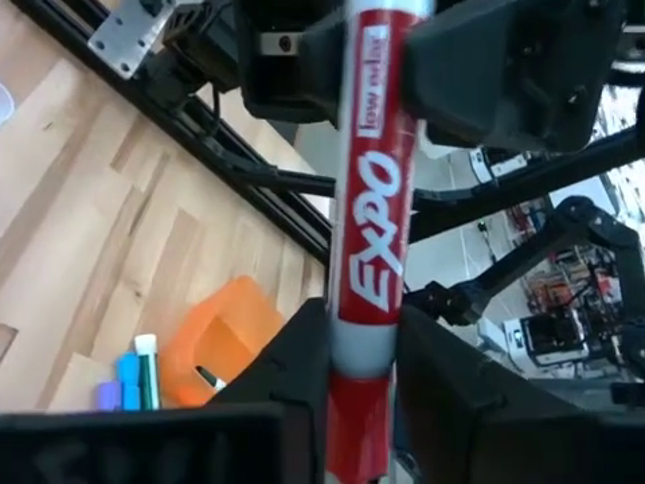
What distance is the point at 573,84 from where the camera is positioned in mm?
122

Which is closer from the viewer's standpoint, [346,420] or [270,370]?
[270,370]

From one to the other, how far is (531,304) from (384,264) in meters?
5.768

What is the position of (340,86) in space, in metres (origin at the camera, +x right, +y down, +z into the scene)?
(0.004, -0.034, 0.096)

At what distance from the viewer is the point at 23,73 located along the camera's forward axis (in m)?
0.400

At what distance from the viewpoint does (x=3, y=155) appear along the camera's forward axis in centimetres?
36.2

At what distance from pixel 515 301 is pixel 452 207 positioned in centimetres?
522.7

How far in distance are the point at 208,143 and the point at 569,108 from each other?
0.481 m

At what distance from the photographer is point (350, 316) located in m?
0.092

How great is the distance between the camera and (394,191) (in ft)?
0.292

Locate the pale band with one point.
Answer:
(362, 352)

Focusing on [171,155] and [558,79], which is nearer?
[558,79]

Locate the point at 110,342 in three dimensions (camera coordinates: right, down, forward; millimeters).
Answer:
(-186, 88, 382)

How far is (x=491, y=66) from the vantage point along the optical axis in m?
0.102

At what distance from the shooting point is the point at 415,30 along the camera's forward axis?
84mm

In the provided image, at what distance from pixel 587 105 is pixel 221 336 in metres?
0.435

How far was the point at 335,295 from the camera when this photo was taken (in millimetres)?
94

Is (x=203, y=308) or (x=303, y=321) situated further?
(x=203, y=308)
